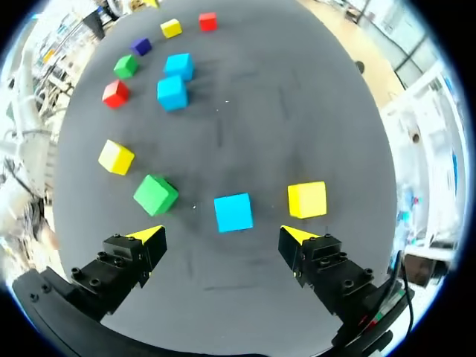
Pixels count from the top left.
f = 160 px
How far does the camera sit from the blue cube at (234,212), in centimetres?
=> 13.0 centimetres
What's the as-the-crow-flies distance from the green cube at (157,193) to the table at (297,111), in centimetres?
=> 18.5 centimetres
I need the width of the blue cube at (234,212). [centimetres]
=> 3.1 centimetres
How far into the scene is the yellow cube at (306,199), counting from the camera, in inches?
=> 5.1 inches
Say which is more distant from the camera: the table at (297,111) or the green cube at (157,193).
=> the table
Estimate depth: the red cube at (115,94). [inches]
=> 6.3 inches
